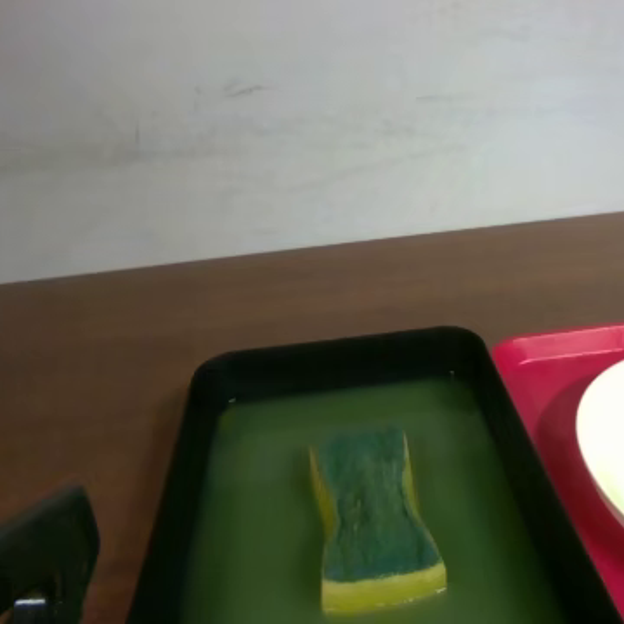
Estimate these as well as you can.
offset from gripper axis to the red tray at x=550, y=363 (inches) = 4.9 to the right and 5.4 down
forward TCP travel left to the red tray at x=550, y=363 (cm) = 27.6
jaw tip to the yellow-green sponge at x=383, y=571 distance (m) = 0.167
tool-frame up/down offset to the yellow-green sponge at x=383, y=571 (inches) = 5.3 down
